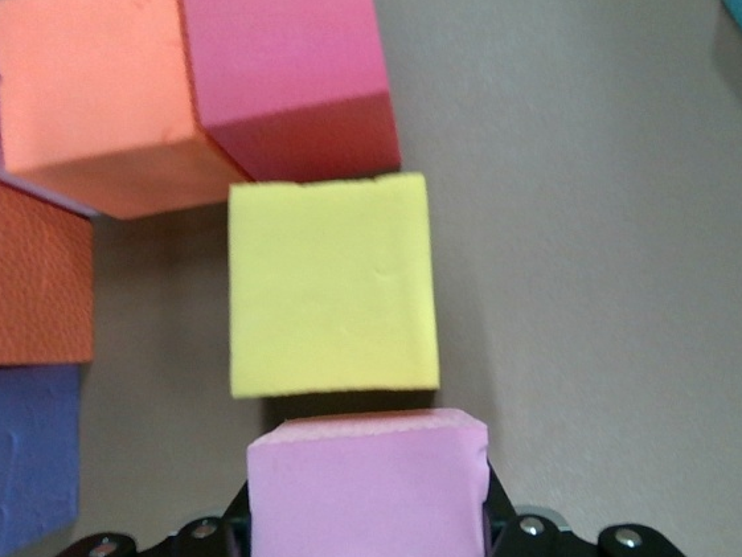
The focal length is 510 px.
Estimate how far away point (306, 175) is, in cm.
20.5
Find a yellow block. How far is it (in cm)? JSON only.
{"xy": [332, 287], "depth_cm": 14.8}
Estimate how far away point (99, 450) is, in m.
0.205
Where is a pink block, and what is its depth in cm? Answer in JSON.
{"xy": [285, 44], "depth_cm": 15.7}
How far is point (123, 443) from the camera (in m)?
0.205
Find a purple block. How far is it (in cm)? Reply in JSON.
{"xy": [29, 401], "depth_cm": 18.4}
